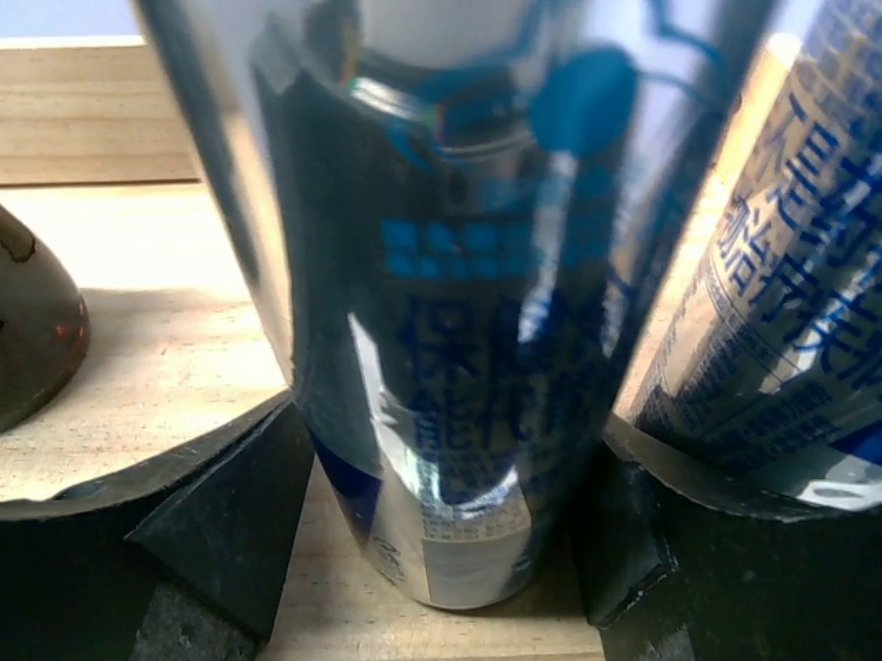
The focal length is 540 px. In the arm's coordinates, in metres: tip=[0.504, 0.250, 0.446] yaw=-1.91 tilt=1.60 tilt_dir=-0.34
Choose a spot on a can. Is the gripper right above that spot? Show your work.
Can: pixel (441, 276)
Going straight down, the gripper lands at: (433, 402)
Gap right in the image ≈ 0.006 m
Gap up in the image ≈ -0.045 m, ignoring height (the point only appears above the landing spot because of the viewpoint)
Image right, in the arm's axes = (cos(yaw), sin(yaw)) = (cos(-1.91), sin(-1.91)) = (-0.333, -0.943)
Image up, in the arm's axes = (-sin(yaw), cos(yaw)) = (0.943, -0.333)
Move = gap right × image right + gap up × image up = 0.006 × (-0.333, -0.943) + (-0.045) × (0.943, -0.333) = (-0.044, 0.009) m
New position = tip + move = (0.504, 0.250) + (-0.044, 0.009) = (0.460, 0.259) m
Length of the move = √((-0.044)² + 0.009²) = 0.045 m
Lined up (within 0.02 m)? 0.045 ≥ 0.02, so no
